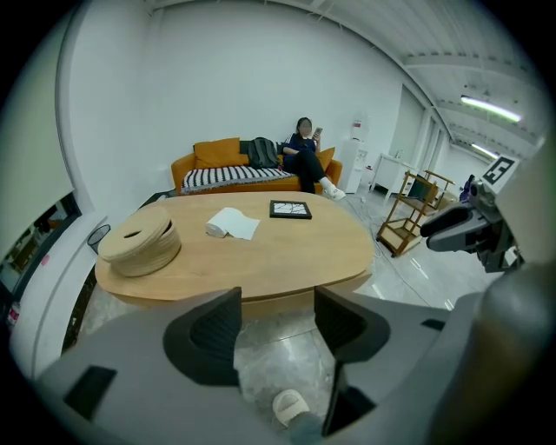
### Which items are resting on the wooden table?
A round woven-looking container, a crumpled white cloth or paper, and a black-framed flat object.

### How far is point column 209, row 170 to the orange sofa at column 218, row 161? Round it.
approx. 18 centimetres

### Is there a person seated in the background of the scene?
Yes, a person is seated in the background.

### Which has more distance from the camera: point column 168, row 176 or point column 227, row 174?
point column 168, row 176

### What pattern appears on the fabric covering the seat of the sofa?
Black and white stripes.

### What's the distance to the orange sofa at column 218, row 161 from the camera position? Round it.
approx. 125 centimetres

